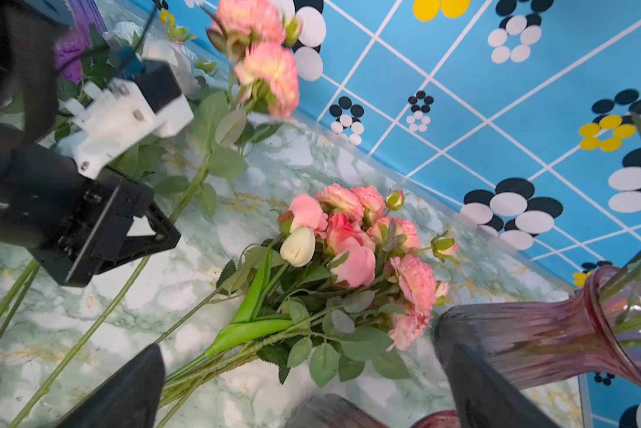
To correct an aim that landed on the bud located at [298, 247] when the vase located at [542, 344] was the target, which way in the image should it move, left or right? -> Right
Would the left-right distance between the bud located at [298, 247] and the vase located at [542, 344] start shrinking if the bud located at [298, 247] rolled toward the left of the picture? -> No
If the photo were a map with north at the top, would the bud located at [298, 247] be south of the vase located at [542, 344]? -> No
If the items were listed from top to bottom as they appear in the image, would the pink rose located at [332, 196] come before the vase located at [542, 344]? -> Yes
